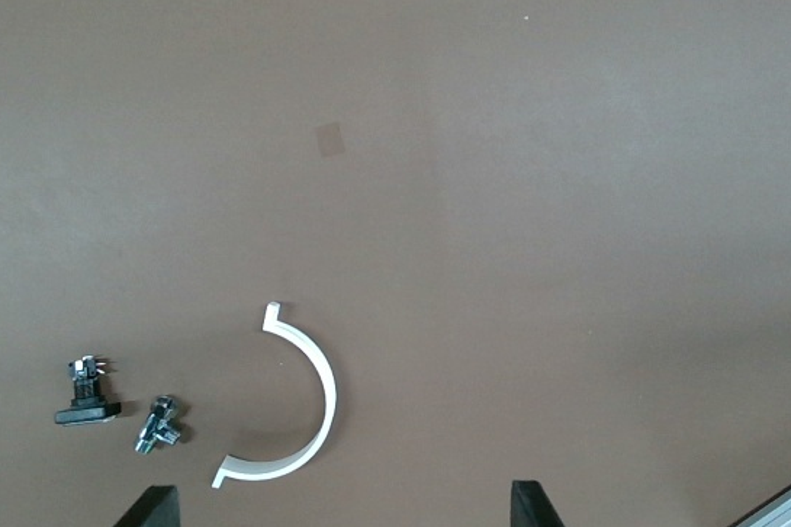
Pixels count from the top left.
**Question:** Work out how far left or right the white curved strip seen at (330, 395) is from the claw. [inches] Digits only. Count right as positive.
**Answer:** -1.6

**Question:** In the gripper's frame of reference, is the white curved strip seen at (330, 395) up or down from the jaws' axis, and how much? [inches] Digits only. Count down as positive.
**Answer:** 3.1

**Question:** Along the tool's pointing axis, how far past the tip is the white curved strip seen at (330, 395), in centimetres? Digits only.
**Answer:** 37.0

